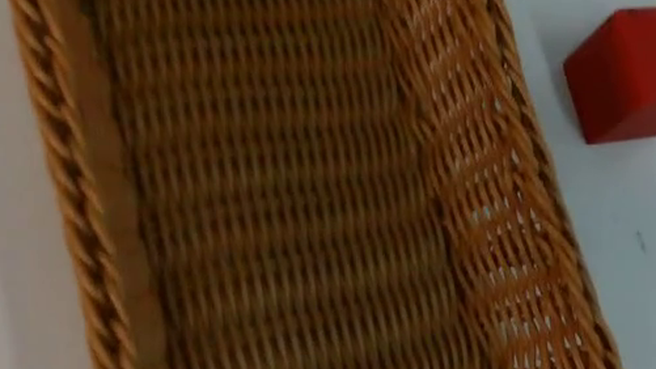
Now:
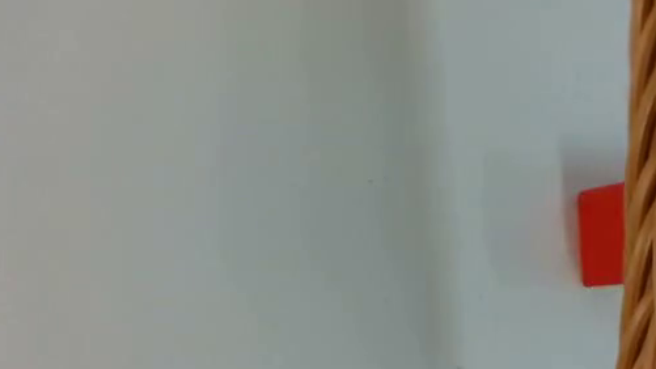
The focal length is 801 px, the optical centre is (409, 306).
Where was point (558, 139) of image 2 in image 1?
[537, 14]
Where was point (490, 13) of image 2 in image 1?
out of view
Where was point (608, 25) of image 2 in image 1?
out of view
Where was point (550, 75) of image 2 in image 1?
out of view
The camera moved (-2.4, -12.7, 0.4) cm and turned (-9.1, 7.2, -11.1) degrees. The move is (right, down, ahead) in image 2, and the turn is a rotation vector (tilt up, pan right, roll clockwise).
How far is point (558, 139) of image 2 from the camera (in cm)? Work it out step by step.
Same point in image 1: (537, 14)
Lens distortion: small
Without the rotation = (537, 14) rotated by (9.1, -7.2, 11.1) degrees = (510, -110)
Disparity in y = -110 - 139 = -249 px
Pixels from centre = -110 - 306 = -416 px
Depth = (focal length * move down - pixels from centre * move ahead) / disparity = (801 * (-12.7) - (-416) * 0.4) / (-249) = (-10172.7 - (-166.4)) / (-249) = -10006.3 / (-249) = 40.2 cm
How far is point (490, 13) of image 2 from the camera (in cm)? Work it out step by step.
Same point in image 1: out of view, so can't triangulate
Estimated depth: about 38.0 cm
